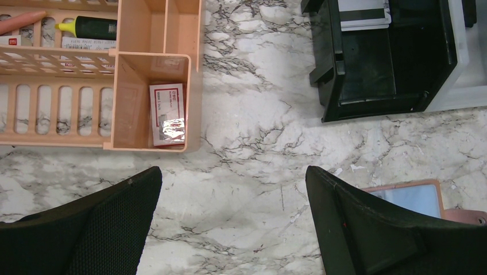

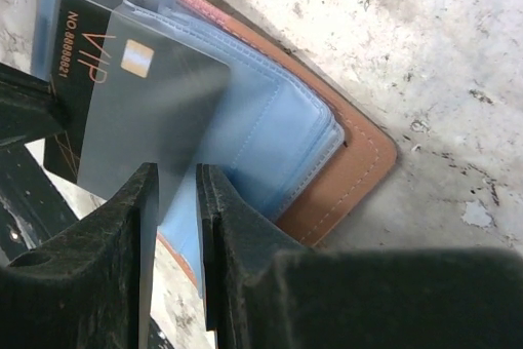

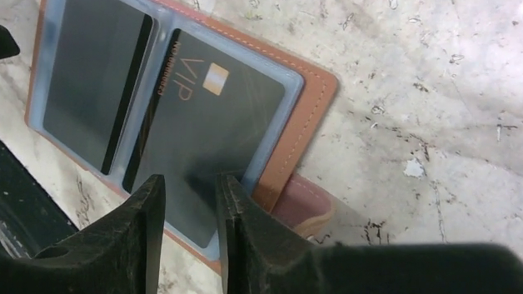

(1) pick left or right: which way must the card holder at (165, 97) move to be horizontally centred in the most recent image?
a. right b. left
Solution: a. right
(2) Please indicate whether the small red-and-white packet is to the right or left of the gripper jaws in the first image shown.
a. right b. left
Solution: b. left
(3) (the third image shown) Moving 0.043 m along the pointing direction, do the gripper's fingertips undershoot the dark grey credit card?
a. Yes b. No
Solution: b. No
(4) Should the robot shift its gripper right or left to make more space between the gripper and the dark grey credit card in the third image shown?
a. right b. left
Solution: b. left
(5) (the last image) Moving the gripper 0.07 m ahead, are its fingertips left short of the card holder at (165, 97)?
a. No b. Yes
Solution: a. No
